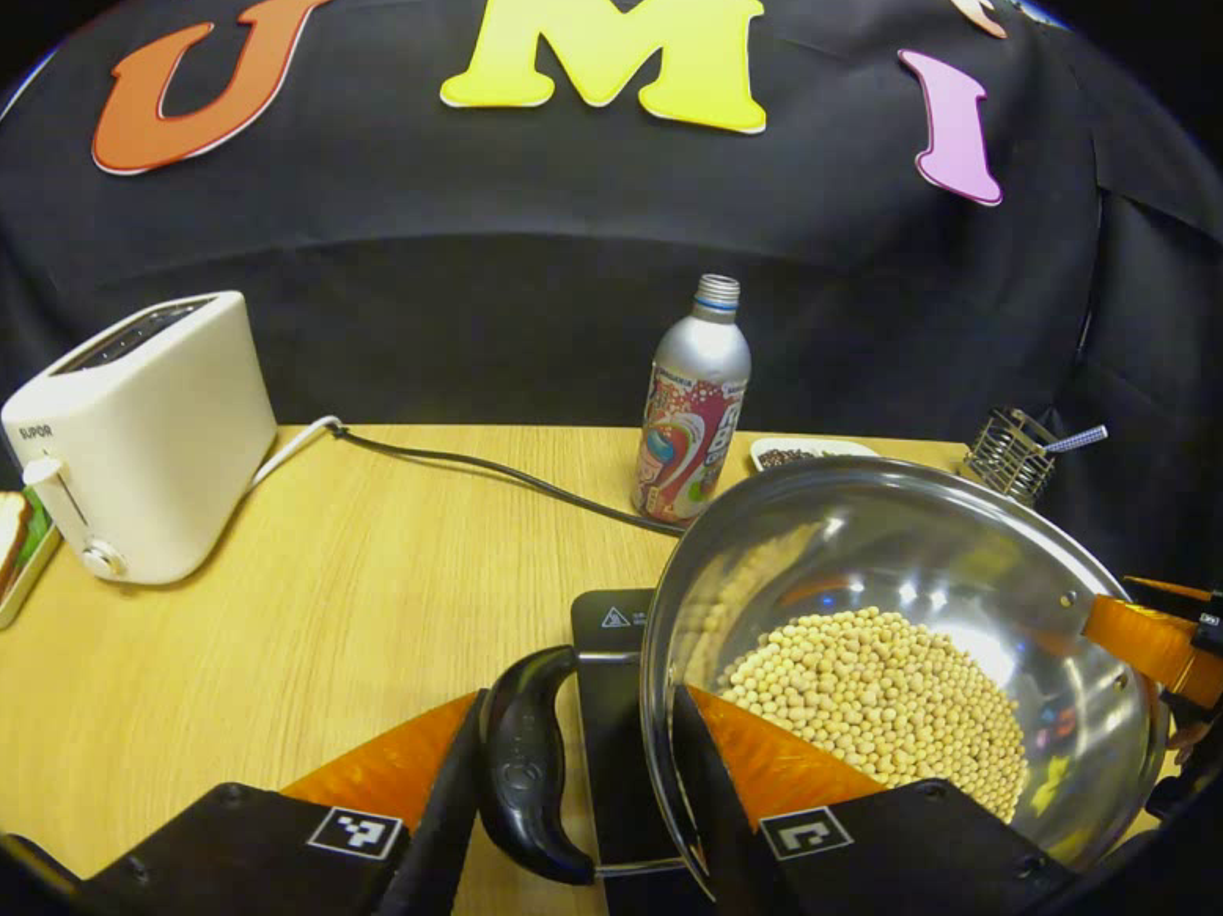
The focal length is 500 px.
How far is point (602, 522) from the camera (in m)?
0.341
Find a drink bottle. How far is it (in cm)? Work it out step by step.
Pixel: (692, 401)
Opposite edges: (649, 390), (741, 409)
Span in the image = sqrt((741 - 649)^2 + (409 - 390)^2) = 94 px
Physical span ≈ 5.7 cm
Distance from the camera = focal length * physical span / span in the image = 500 * 5.7 / 94 = 30.3 cm
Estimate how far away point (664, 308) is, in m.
0.497
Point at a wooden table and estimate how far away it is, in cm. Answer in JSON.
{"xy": [315, 621], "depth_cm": 24.5}
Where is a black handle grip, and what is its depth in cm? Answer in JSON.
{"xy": [527, 770], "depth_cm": 10.1}
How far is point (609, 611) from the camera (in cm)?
21.9
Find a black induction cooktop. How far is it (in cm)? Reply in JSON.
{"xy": [613, 699], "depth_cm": 17.4}
